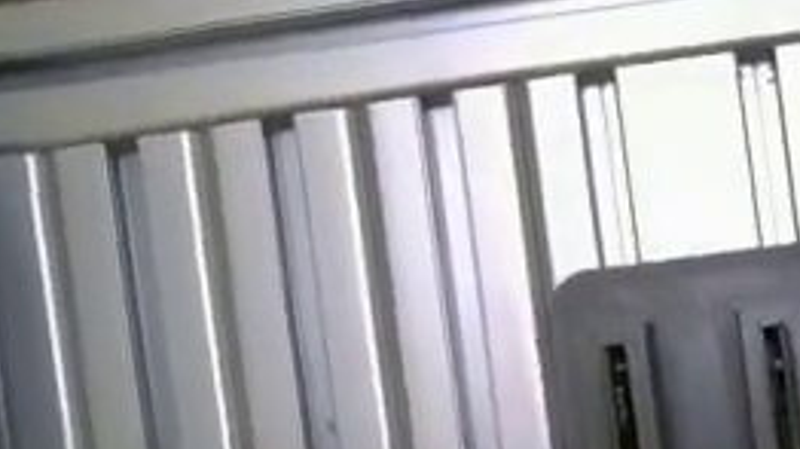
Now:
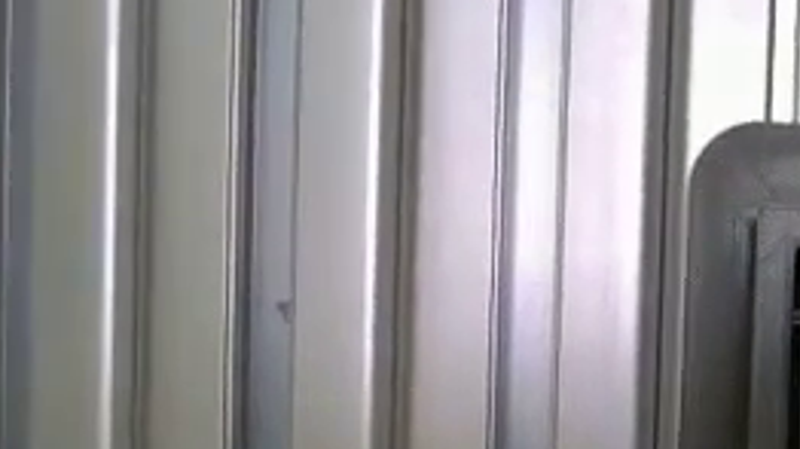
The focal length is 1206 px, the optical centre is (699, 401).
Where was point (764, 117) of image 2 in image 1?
[597, 265]
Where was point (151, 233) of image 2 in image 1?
[245, 395]
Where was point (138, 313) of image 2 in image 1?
[246, 443]
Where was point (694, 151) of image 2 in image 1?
[552, 294]
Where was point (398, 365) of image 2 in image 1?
[404, 448]
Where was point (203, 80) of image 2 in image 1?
[261, 299]
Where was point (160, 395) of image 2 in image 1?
out of view
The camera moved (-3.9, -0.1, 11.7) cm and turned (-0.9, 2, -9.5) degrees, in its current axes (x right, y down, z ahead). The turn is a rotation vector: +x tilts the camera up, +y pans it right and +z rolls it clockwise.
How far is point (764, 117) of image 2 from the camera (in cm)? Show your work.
In image 1: (597, 265)
Lens distortion: small
With the camera's turn undone = (597, 265) rotated by (0.9, -2, 9.5) degrees = (580, 227)
Shift in x = 580 − 764 = -184 px
Pixels from centre = 580 − 699 = -119 px
Depth = (focal length × move right − pixels from centre × move ahead) ÷ shift = (1206 × (-3.9) − (-119) × 11.7) ÷ (-184) = (-4703.4 − (-1392.3)) ÷ (-184) = -3311.1 ÷ (-184) = 18.0 cm
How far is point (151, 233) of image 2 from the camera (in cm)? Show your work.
In image 1: (245, 395)
Lens distortion: small
With the camera's turn undone = (245, 395) rotated by (0.9, -2, 9.5) degrees = (205, 296)
Shift in y = 296 − 233 = 63 px
Pixels from centre = 296 − 401 = -105 px
Depth = (focal length × move down − pixels from centre × move ahead) ÷ shift = (1206 × (-0.1) − (-105) × 11.7) ÷ 63 = (-120.6 − (-1228.5)) ÷ 63 = 1107.9 ÷ 63 = 17.6 cm
